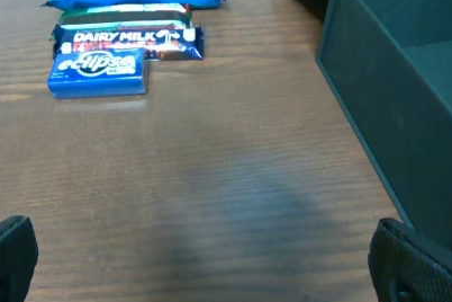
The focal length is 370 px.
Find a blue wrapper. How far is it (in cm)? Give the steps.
Location: (96, 73)
Endpoints: (50, 76), (148, 70)
Apparent size = √((148 - 50)² + (76 - 70)²) = 98 px
Real size ≈ 8.0 cm
Distance from the camera = focal length × real size / apparent size = 370 × 8.0 / 98 = 30.2 cm
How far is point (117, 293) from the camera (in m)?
0.206
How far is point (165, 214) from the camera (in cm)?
23.5
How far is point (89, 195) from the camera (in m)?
0.248
